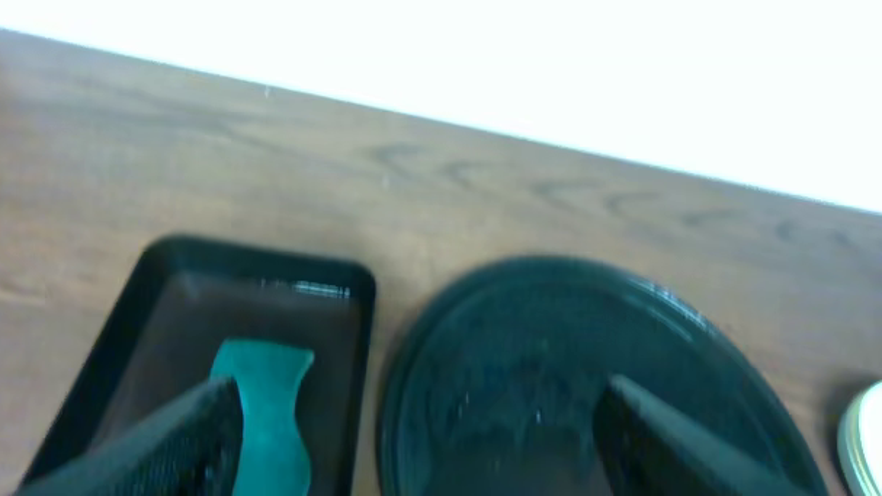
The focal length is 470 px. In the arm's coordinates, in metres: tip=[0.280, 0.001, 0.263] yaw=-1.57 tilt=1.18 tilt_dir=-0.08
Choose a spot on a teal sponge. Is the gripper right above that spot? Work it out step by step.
Teal sponge: pixel (266, 408)
Spot straight below the gripper: below the picture
Gap right in the picture ≈ -0.057 m
Gap up in the picture ≈ 0.085 m
Picture right, in the arm's axes = (cos(yaw), sin(yaw)) = (cos(-1.57), sin(-1.57)) = (0.001, -1.000)
Picture up, in the arm's axes = (-sin(yaw), cos(yaw)) = (1.000, 0.001)
Move = gap right × picture right + gap up × picture up = -0.057 × (0.001, -1.000) + 0.085 × (1.000, 0.001) = (0.085, 0.057) m
Target = tip + move = (0.280, 0.001) + (0.085, 0.057) = (0.365, 0.058) m
Distance to move = √(0.085² + 0.057²) = 0.102 m
Lined up (within 0.02 m)? 0.102 ≥ 0.02, so no
